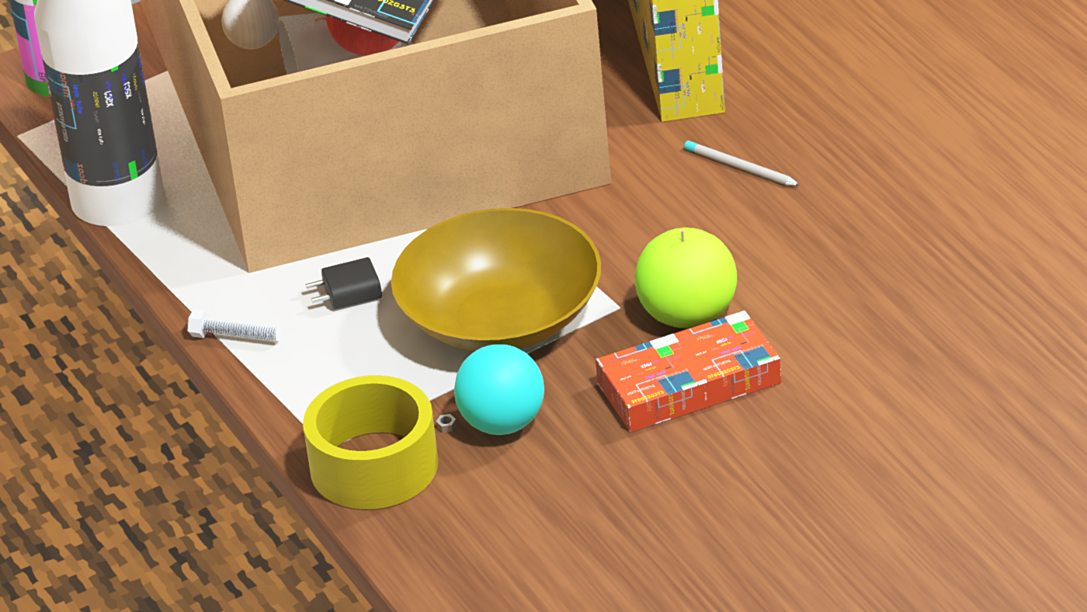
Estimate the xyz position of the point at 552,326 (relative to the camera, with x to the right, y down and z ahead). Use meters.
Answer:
(0.007, 0.015, 2.971)

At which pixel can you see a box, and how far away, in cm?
(688, 371), 294.5 cm

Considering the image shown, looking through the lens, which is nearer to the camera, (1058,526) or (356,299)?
(1058,526)

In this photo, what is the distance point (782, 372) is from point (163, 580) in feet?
3.73

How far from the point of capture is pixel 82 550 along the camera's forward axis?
13.069ft

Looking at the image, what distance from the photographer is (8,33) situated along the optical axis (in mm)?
4707

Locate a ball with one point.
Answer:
[498, 389]

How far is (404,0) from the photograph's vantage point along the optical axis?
3.13 meters

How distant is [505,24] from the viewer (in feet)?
10.04

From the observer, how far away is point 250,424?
2978 millimetres

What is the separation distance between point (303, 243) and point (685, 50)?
350 mm

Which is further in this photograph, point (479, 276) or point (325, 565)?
point (325, 565)

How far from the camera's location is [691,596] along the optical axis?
2.79 meters

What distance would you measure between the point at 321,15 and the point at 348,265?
26.6 cm

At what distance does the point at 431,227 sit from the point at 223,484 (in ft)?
3.37

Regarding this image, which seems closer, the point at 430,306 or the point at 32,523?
the point at 430,306

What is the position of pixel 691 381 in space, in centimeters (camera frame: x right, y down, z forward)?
(11.0, 5.6, 293.6)

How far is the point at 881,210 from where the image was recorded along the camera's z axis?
3.12m

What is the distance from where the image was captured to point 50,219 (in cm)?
441.6
